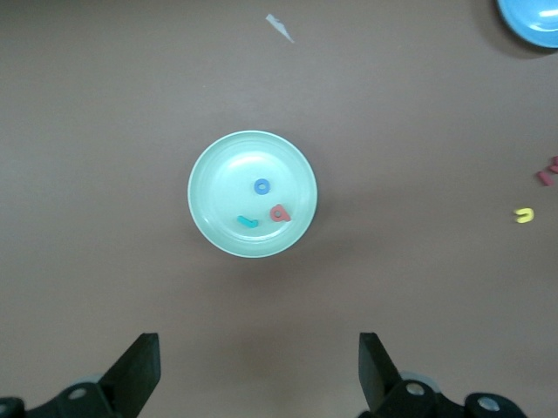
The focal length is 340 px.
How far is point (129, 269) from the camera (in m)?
0.563
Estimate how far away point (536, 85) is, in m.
0.518
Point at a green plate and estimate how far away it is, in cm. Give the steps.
Position in the image: (253, 189)
Edges: (207, 148), (298, 239)
Span in the image = sqrt((298 - 207)**2 + (239 - 148)**2) = 129 px
True span ~ 19.7 cm
Depth = focal length * true span / span in the image = 340 * 19.7 / 129 = 51.9 cm
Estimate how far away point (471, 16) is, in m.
0.498
